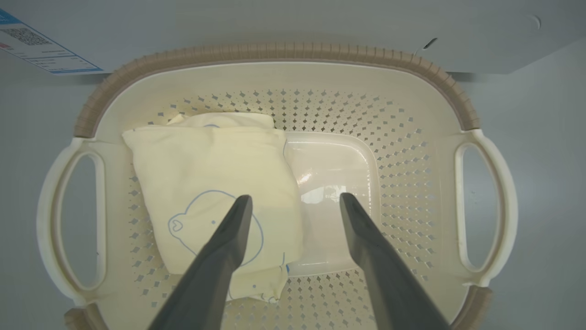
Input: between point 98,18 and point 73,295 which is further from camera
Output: point 98,18
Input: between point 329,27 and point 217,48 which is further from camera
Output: point 329,27
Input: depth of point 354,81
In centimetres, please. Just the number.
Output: 18.5
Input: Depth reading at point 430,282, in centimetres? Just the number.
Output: 18.9
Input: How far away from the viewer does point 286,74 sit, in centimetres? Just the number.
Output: 17.6
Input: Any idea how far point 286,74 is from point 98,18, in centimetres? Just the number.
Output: 15.5
